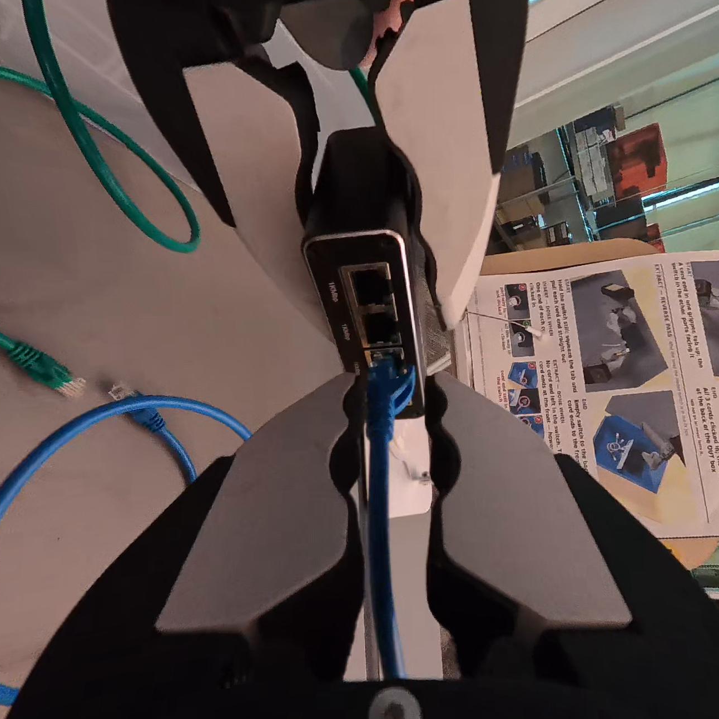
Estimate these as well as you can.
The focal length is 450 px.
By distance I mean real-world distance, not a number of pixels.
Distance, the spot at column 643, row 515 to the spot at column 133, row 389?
around 44.2 cm

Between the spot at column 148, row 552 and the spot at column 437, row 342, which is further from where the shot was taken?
the spot at column 437, row 342

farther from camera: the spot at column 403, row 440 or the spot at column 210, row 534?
the spot at column 403, row 440

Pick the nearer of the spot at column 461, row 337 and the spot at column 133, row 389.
the spot at column 133, row 389

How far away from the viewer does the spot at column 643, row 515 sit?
around 38.3 cm

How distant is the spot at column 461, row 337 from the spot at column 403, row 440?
around 18.5 cm

